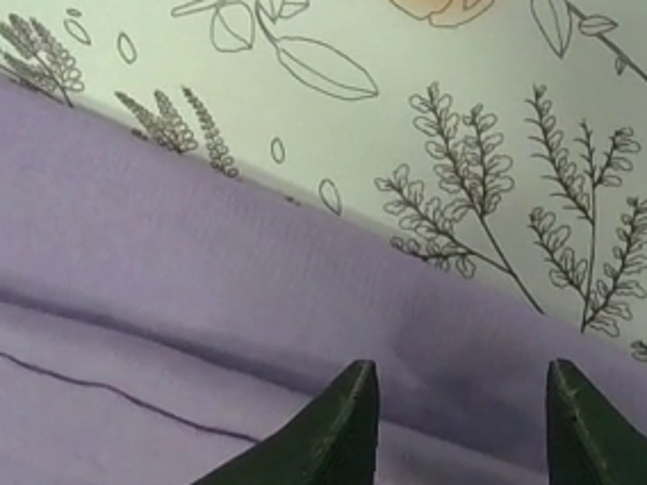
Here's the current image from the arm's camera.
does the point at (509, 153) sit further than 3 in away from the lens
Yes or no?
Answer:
Yes.
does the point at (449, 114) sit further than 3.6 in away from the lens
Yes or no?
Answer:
Yes.
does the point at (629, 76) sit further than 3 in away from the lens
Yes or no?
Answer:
Yes.
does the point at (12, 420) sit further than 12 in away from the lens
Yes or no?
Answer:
No.
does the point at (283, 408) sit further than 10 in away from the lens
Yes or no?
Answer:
No.
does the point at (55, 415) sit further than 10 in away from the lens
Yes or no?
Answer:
No.
